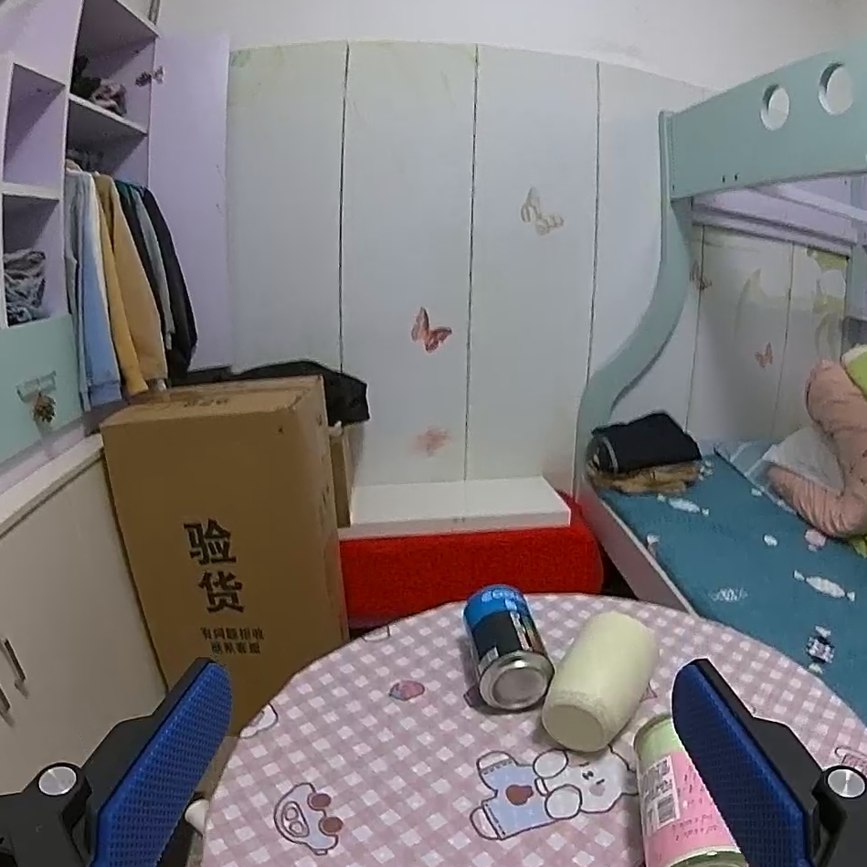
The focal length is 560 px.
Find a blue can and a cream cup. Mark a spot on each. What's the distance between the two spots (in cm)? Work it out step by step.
Blue can: at (504, 645), depth ≈ 45.2 cm
Cream cup: at (600, 681), depth ≈ 39.9 cm
Gap across the image ≈ 7.1 cm
Depth gap = 45.2 − 39.9 = 5.3 cm
Total distance = √(gap across the image² + depth gap²) = √(7.1² + 5.3²) = 8.9 cm
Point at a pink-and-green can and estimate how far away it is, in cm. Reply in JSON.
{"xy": [685, 819], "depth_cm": 27.6}
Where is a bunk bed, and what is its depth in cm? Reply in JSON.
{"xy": [863, 576], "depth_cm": 112.4}
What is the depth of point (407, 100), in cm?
135.4
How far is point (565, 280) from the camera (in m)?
1.627
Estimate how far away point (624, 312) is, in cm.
168.0
